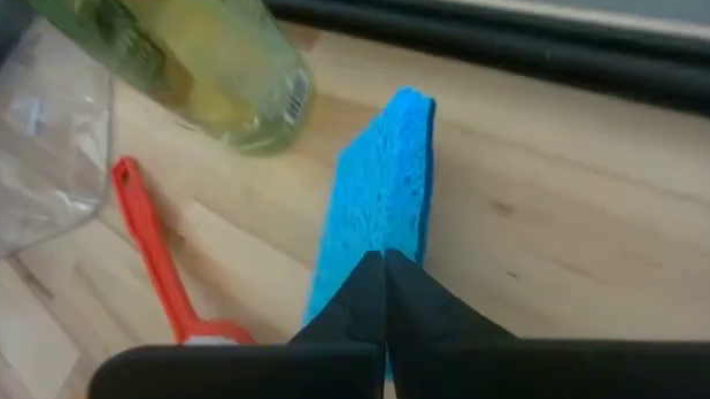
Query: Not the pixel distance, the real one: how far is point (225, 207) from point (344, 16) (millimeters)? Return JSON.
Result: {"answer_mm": 132}
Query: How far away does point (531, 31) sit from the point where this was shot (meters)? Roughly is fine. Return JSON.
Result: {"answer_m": 0.17}
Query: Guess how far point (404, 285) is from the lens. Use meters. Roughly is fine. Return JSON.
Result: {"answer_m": 0.08}
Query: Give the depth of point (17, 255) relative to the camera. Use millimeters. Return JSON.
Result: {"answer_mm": 279}
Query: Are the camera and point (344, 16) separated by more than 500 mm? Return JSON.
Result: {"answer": false}
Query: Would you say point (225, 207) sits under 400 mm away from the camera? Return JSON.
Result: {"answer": true}
